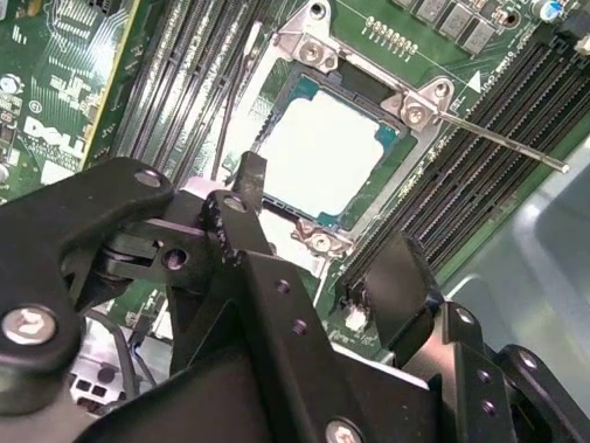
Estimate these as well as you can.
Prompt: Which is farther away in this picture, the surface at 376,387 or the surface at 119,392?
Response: the surface at 119,392

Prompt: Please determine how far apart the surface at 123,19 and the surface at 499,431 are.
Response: 178 mm

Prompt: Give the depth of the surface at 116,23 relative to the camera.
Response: 176 mm

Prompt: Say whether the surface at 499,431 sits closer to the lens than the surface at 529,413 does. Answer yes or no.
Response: yes

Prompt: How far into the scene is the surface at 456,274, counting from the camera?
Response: 227 mm

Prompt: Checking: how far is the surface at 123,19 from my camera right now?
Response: 175 mm

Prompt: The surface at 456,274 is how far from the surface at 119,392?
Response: 222 mm

